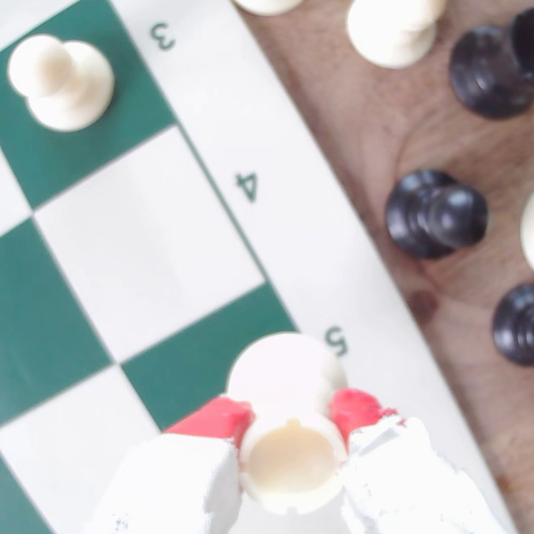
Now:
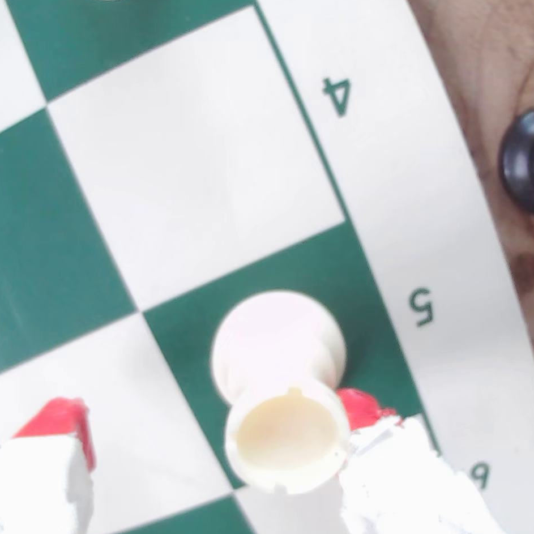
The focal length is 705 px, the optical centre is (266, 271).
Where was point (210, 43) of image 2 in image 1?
[149, 155]
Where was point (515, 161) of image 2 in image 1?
[394, 218]
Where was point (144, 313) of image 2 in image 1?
[121, 365]
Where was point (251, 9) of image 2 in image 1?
[176, 128]
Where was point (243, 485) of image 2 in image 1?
hidden
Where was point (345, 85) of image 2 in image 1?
[252, 178]
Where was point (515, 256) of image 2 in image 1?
[410, 294]
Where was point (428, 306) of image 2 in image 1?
[341, 341]
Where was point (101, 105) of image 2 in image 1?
[73, 209]
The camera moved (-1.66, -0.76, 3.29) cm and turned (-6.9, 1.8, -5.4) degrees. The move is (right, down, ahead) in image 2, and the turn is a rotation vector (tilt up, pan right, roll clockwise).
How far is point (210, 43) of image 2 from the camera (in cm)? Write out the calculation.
In image 1: (149, 155)
Lens distortion: too large to triangulate
Depth: about 10.5 cm
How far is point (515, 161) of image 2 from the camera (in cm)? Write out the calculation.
In image 1: (394, 218)
Lens distortion: too large to triangulate
Depth: about 10.7 cm
